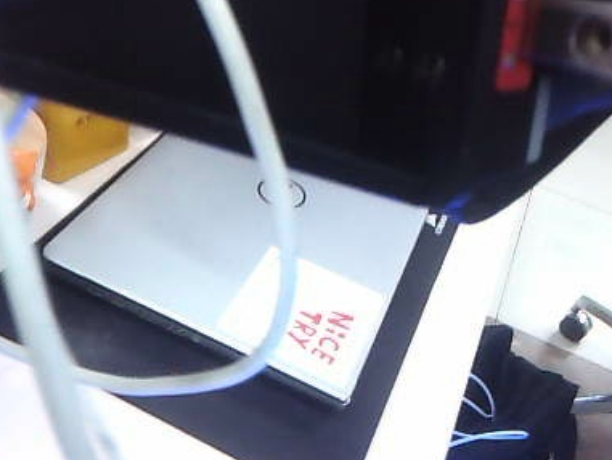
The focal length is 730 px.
How far is the spot at column 172, row 288 located from the spot at column 270, row 409? Measure in cm. Return JSON.
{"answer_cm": 10.5}
What's the distance from my viewpoint to the spot at column 354, row 234? Measure in cm. Return JSON.
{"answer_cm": 57.4}
The spot at column 172, row 288 — depth? Measure in cm. Return JSON.
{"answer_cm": 49.1}
dist the spot at column 304, row 32 to the spot at column 542, row 269? Measure in cm. Return JSON.
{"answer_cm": 170.2}
Pick the nearer of the spot at column 304, row 32 and the spot at column 542, row 269. Return JSON.
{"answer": "spot at column 304, row 32"}
What's the front-to-back distance from the spot at column 69, row 52 to the spot at column 397, row 224, relative to the camera? Measure in cm. Return JSON.
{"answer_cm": 49.4}
